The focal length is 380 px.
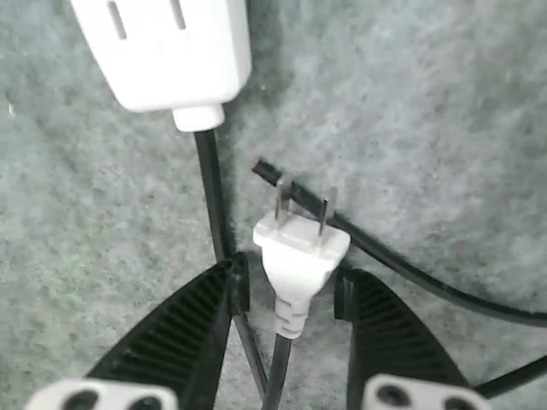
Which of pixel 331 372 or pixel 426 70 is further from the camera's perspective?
pixel 331 372

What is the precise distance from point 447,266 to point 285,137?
0.059 m

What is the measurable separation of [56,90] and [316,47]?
0.221 ft

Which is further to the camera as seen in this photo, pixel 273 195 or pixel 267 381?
pixel 267 381

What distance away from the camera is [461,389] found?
0.246ft

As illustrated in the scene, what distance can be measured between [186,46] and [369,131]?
0.150 feet

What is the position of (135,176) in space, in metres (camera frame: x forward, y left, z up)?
(0.110, 0.042, 0.008)

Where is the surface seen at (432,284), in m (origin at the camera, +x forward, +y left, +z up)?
(0.111, -0.043, -0.023)

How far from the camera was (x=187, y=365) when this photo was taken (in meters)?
0.085

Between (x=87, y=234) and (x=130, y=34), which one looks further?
(x=87, y=234)

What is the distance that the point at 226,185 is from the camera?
0.108 meters

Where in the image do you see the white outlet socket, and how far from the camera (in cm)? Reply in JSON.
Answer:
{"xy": [161, 52], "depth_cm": 7.6}

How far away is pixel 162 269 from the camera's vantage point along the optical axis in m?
0.129

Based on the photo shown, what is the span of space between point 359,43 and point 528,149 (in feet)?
0.154

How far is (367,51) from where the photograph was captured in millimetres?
85

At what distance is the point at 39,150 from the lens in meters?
0.109

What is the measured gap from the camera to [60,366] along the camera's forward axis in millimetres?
164

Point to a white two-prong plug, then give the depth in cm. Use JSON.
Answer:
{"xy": [298, 248], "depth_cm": 10.7}

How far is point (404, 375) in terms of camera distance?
0.081m
